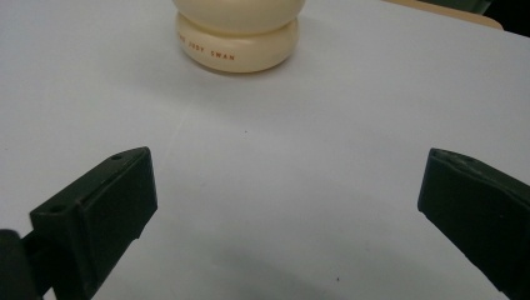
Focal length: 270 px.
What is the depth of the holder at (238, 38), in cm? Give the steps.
Physical size ≈ 8.9 cm
Edges: (179, 36), (296, 36)
Size in pixels = 296 − 179 = 117 px
Distance from the camera = focal length × physical size / size in pixels = 270 × 8.9 / 117 = 20.5 cm
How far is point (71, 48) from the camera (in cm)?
22.1
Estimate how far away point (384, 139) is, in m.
0.185
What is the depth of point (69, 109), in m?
0.179
